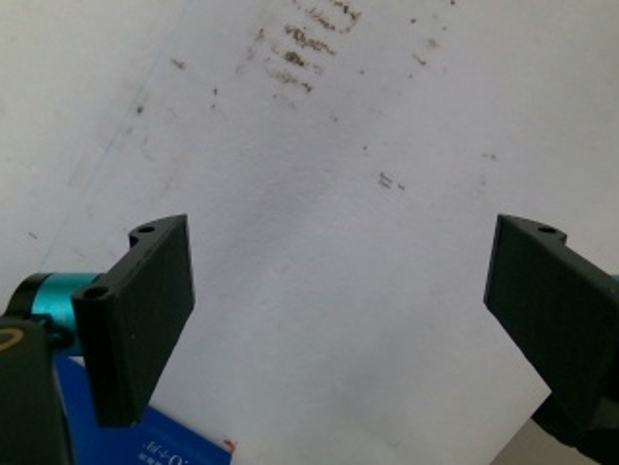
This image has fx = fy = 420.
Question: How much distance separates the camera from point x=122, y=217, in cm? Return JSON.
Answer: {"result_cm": 23.4}

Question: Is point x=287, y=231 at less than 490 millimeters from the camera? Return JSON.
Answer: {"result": true}

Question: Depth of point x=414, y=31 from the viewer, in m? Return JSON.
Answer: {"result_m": 0.221}

